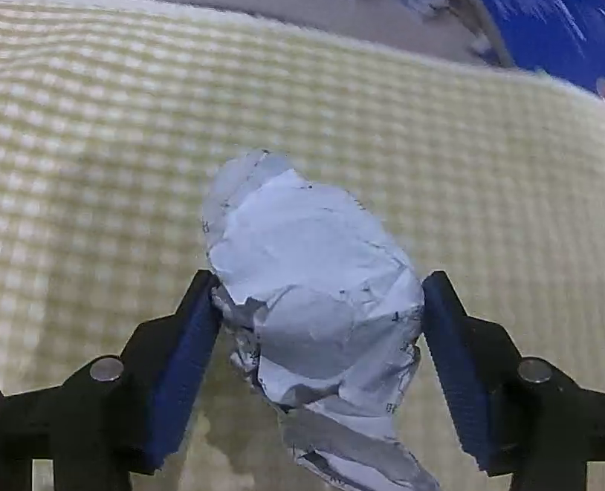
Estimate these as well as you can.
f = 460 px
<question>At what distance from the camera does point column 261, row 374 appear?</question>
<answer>10 centimetres</answer>
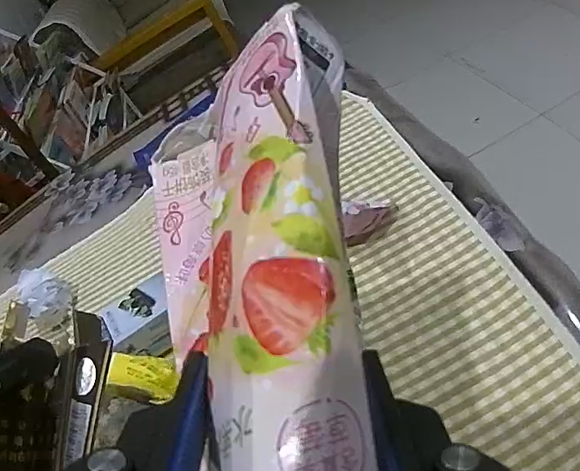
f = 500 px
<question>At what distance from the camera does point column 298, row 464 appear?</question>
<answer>8 centimetres</answer>
